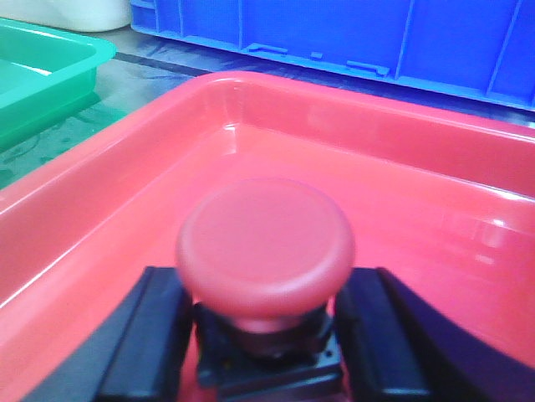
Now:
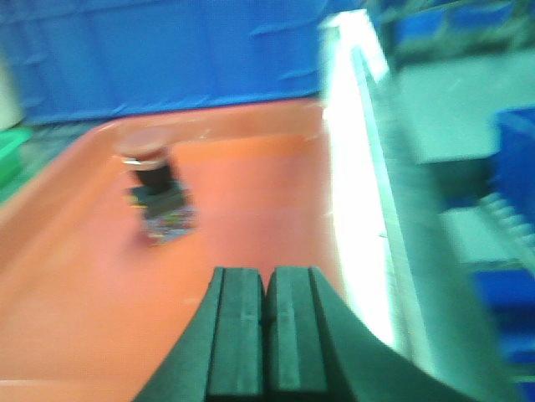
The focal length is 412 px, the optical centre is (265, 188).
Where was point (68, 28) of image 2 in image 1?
out of view
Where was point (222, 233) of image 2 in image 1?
out of view
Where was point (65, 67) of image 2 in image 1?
out of view
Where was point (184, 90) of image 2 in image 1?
[356, 49]
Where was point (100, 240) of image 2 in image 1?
hidden
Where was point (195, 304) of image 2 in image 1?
out of view
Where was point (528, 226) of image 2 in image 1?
out of view
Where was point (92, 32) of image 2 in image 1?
out of view
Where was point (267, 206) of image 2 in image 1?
out of view
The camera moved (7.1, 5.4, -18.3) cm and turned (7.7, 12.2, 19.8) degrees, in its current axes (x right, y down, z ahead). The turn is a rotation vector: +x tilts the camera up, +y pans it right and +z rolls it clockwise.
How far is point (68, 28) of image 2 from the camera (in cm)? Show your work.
Same point in image 1: out of view, so can't triangulate
Depth by eye: about 50.0 cm
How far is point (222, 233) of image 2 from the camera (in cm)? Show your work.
Same point in image 1: out of view, so can't triangulate
Depth by eye: about 29.7 cm
